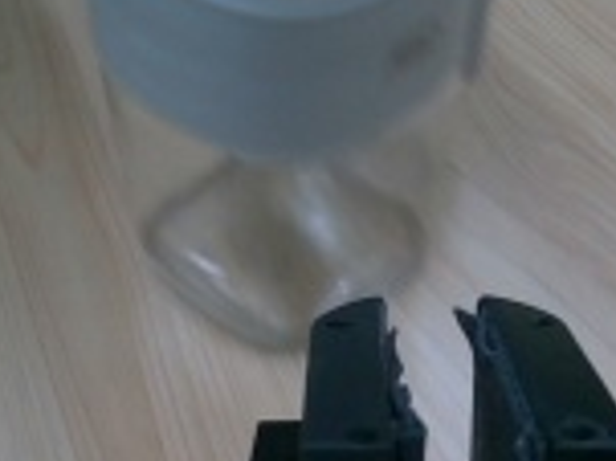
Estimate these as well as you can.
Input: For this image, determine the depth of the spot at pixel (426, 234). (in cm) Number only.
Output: 26.3
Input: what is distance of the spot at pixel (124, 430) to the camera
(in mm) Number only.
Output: 216
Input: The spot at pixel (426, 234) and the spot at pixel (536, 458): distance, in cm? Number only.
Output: 19.0
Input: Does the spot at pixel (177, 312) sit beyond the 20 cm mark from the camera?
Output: yes
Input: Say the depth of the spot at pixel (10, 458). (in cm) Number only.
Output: 21.1
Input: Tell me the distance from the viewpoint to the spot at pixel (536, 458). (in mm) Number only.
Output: 75
